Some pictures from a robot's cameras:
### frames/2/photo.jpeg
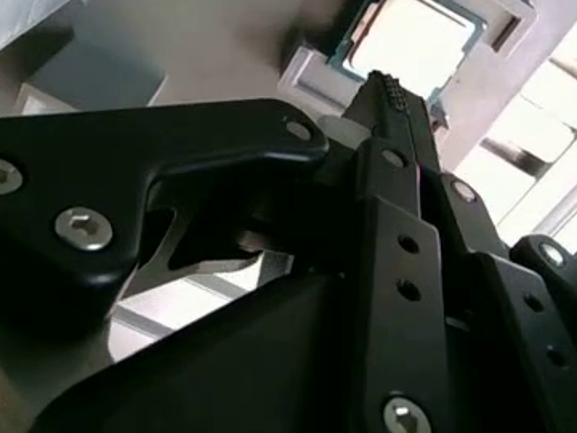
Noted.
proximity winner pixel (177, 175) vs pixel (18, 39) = pixel (177, 175)
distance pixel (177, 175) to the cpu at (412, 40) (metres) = 0.12
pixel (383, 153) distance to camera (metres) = 0.12
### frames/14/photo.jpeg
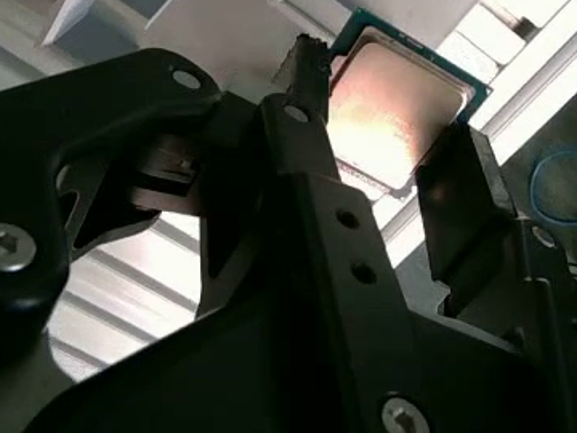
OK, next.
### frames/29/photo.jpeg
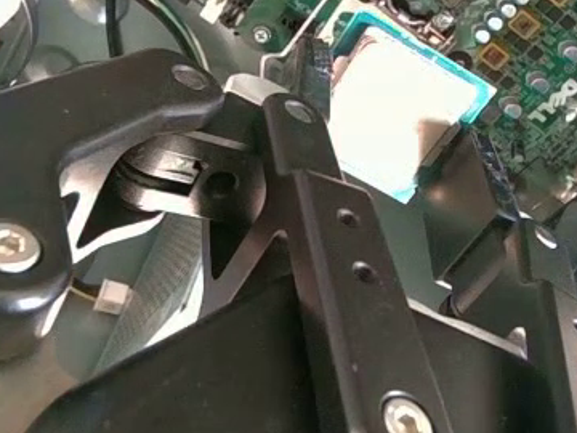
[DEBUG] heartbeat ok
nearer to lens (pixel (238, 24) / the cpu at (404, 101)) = cpu at (404, 101)
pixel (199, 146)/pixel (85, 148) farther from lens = pixel (199, 146)
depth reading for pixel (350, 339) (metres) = 0.07
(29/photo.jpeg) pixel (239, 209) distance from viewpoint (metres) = 0.12
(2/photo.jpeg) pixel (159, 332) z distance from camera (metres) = 0.31
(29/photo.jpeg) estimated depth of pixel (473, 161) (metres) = 0.14
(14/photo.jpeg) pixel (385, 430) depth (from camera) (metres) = 0.07
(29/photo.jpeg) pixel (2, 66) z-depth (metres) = 0.27
